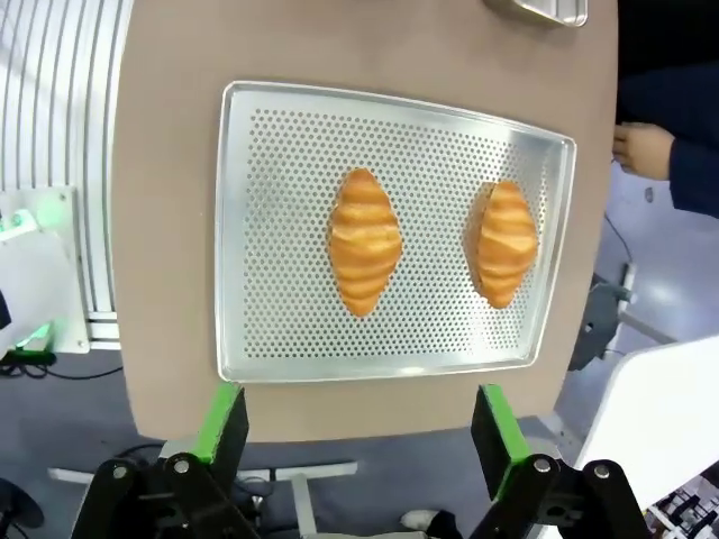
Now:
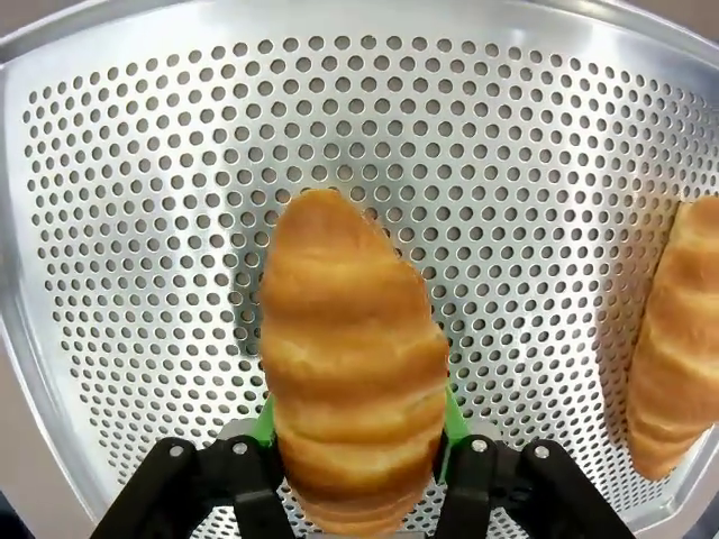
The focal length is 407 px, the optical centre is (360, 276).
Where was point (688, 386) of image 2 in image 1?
[498, 248]
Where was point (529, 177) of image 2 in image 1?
[434, 171]
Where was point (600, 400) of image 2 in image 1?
[468, 270]
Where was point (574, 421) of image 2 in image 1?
[456, 274]
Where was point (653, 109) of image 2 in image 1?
[484, 149]
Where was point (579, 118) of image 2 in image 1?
[453, 152]
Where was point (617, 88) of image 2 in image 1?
[470, 141]
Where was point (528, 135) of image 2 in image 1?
[435, 157]
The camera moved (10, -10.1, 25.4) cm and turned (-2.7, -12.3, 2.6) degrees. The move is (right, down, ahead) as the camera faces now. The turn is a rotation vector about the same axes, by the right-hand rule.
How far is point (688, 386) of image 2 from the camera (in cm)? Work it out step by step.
Same point in image 1: (498, 248)
Lens distortion: too large to triangulate
Depth by eye ≈ 11.9 cm
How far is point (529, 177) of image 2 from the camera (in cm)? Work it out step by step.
Same point in image 1: (434, 171)
Lens distortion: too large to triangulate
Depth by eye ≈ 13.1 cm
